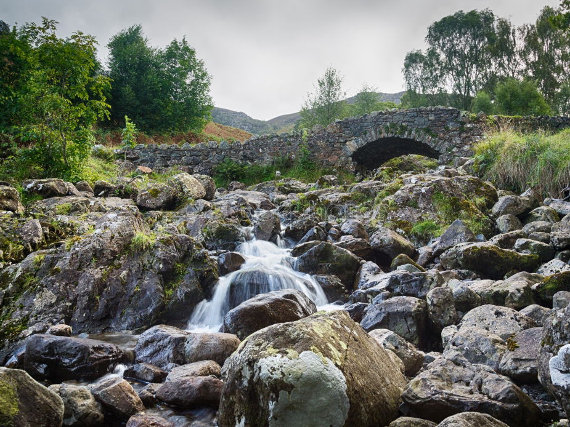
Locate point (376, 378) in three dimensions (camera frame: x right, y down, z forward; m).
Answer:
(0.62, 1.13, 2.44)

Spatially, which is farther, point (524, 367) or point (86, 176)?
point (86, 176)

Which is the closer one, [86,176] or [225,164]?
[86,176]

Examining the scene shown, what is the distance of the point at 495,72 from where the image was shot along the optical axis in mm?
36339

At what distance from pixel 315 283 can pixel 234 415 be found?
4.34 metres

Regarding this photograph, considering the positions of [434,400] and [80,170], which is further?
[80,170]

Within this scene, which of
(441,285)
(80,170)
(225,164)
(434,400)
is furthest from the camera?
(225,164)

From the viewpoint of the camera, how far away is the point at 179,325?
5.19 meters

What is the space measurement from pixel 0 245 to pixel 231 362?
4.69m

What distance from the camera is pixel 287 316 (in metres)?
4.33

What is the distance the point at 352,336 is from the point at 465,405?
80cm

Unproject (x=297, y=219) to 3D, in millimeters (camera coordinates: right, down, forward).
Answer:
(333, 159, 9688)

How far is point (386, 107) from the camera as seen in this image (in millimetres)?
37310

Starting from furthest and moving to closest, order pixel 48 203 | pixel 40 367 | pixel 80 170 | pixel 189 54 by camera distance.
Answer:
pixel 189 54, pixel 80 170, pixel 48 203, pixel 40 367

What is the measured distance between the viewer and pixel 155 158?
16453mm

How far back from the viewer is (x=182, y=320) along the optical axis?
5.28m

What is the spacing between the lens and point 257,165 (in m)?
17.3

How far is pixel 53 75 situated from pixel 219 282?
295 inches

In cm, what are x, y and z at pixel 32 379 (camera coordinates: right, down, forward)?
(-171, 112, 242)

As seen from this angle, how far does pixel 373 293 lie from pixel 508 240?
115 inches

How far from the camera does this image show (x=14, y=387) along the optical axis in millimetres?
2257

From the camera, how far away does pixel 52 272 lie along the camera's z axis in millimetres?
5022

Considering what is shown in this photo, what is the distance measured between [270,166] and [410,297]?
13386 mm
